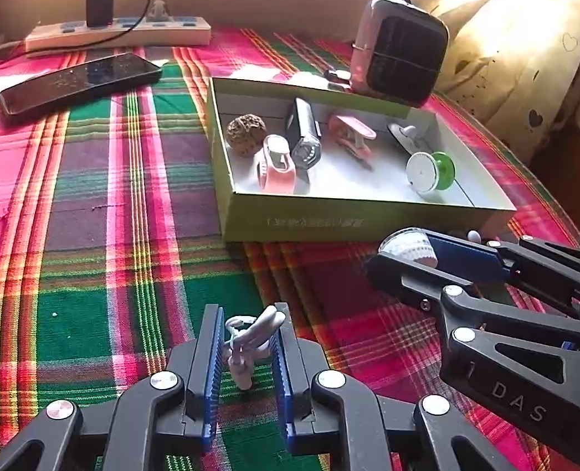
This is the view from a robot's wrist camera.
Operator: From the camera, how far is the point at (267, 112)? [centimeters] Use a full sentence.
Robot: The point at (267, 112) lies at roughly 27.9 centimeters from the camera.
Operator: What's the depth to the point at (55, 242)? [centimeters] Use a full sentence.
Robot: Measured from the camera, the point at (55, 242) is 15.1 centimeters away.
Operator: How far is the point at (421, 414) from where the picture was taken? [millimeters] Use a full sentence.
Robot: The depth of the point at (421, 414) is 67 millimeters.
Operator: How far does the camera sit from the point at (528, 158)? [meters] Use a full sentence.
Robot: The point at (528, 158) is at a depth of 0.823 meters.
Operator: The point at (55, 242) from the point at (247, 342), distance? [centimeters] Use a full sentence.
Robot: The estimated distance from the point at (247, 342) to the point at (55, 242) is 12.1 centimeters.
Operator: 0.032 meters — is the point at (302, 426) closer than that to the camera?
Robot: nope
